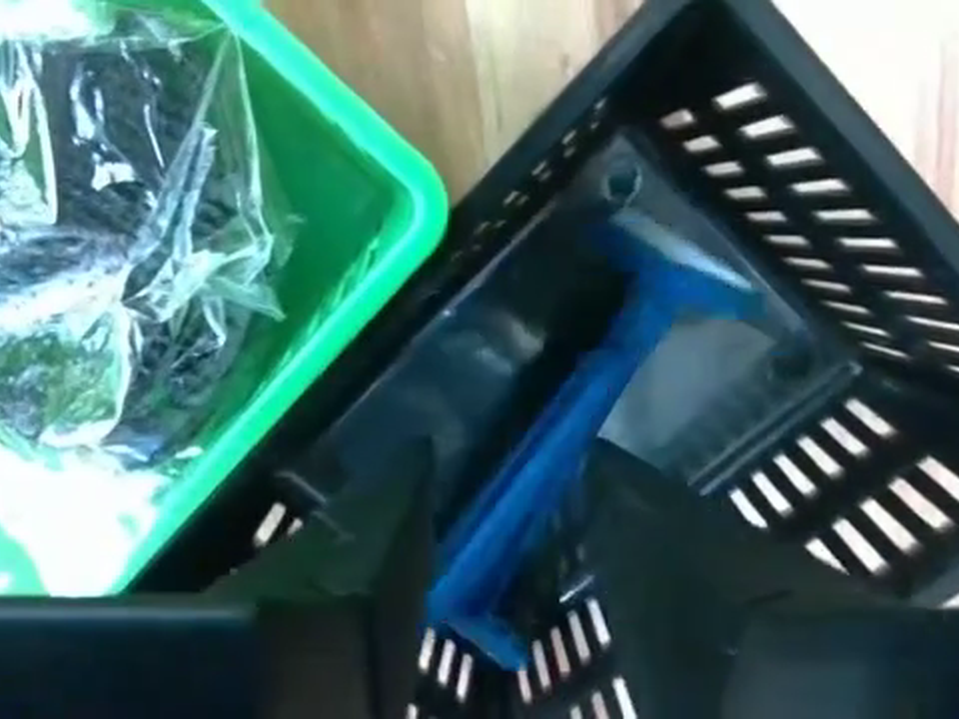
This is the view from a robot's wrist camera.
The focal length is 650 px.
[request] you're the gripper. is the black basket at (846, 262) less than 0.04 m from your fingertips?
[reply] Nope.
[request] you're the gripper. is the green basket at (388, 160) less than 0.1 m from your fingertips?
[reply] Yep.
